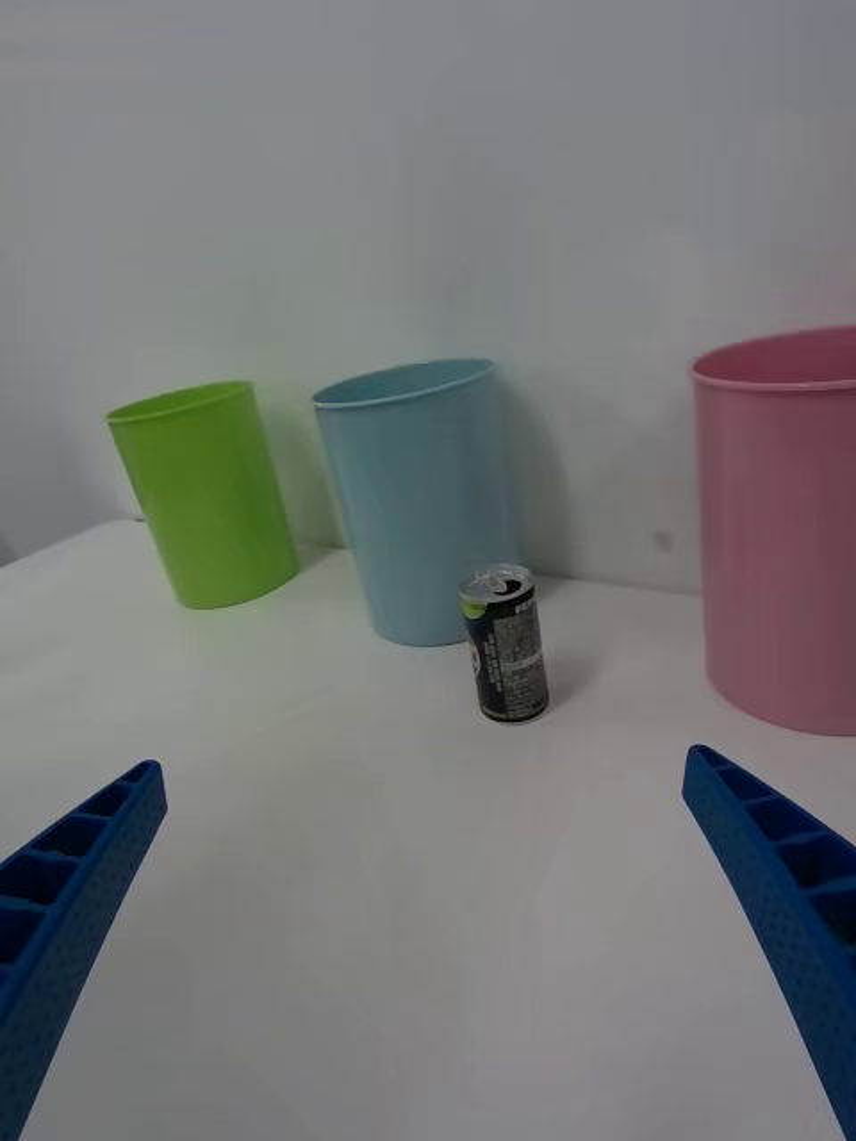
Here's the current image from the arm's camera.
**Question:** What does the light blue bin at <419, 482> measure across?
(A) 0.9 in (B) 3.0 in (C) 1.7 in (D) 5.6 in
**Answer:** D

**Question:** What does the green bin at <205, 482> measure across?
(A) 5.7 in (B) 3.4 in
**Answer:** A

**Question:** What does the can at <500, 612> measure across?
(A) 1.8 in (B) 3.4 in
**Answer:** A

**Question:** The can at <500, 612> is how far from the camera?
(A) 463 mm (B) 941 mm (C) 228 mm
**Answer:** A

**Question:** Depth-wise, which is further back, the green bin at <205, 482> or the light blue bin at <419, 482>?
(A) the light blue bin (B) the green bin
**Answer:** B

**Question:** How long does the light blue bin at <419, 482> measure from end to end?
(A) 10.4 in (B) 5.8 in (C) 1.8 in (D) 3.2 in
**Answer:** A

